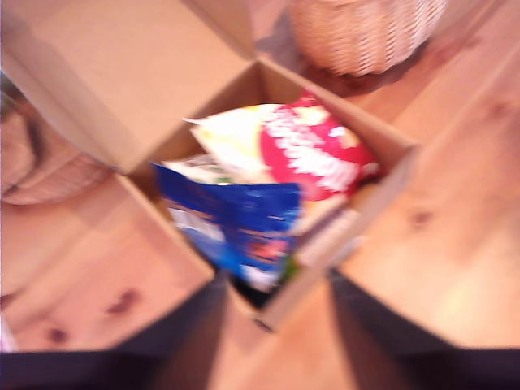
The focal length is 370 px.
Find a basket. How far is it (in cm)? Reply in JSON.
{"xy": [354, 36], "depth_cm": 38.3}
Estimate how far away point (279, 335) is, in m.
0.322
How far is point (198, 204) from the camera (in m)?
0.266
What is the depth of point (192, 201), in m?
0.266
